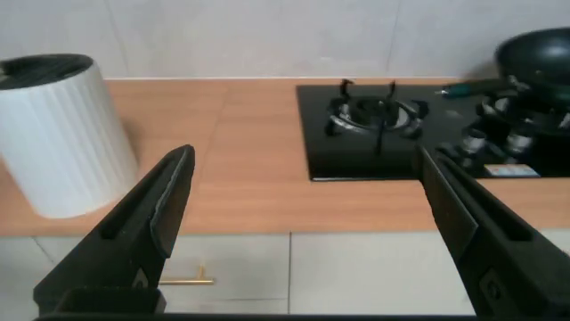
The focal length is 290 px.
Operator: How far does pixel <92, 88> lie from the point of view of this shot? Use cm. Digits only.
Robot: 39
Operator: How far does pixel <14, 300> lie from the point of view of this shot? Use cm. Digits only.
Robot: 59
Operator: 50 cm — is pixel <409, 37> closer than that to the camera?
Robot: No
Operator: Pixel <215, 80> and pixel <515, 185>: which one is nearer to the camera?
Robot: pixel <515, 185>
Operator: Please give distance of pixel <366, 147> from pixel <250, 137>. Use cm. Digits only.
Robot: 25
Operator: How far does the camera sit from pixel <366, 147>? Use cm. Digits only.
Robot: 61
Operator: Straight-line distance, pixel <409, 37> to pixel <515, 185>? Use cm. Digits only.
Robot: 58
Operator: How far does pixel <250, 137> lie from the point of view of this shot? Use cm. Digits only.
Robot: 63
